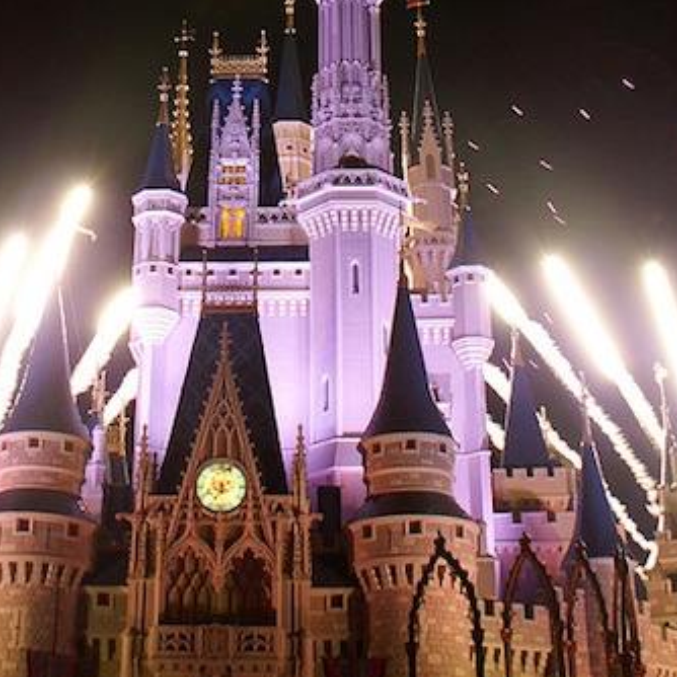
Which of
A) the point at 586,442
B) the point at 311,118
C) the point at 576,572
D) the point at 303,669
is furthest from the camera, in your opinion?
the point at 311,118

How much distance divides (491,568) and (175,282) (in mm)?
16017

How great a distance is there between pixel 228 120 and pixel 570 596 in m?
29.4

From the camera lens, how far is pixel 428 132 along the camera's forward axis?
202 feet

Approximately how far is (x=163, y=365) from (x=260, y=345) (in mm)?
4633

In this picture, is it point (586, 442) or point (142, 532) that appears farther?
point (586, 442)

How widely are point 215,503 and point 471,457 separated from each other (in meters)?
12.7

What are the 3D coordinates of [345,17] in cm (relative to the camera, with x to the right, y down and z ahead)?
(28, -1273, 5291)

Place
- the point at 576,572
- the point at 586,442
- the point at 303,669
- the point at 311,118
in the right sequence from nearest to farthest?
1. the point at 576,572
2. the point at 303,669
3. the point at 586,442
4. the point at 311,118

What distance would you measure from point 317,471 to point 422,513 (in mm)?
7361

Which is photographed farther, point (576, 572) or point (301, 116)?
point (301, 116)

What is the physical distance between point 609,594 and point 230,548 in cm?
1278

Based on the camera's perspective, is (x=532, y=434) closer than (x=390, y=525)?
No

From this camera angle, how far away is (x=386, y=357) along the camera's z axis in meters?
45.6

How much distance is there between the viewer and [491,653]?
39206 mm

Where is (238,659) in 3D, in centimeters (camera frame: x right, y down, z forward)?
(-274, 872, 3700)

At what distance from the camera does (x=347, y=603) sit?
3865 cm

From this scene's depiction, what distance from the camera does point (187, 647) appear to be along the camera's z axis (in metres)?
37.1

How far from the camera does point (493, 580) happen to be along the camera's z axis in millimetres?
42626

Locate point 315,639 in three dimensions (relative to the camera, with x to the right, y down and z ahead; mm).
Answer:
(-658, 8380, 37976)

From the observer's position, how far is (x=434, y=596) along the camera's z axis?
37.8 m

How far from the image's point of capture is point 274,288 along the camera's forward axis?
50.1m

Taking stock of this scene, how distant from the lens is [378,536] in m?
38.9
